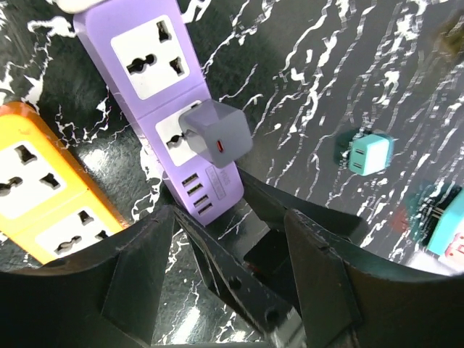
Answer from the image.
Quick one, camera's view: which side of the purple power strip is closer to the gripper, right or left?
(a) right
(b) left
(a) right
Turning the image 90 degrees counterclockwise, in which half would the purple power strip land, bottom or top?
(a) top
(b) bottom
(b) bottom
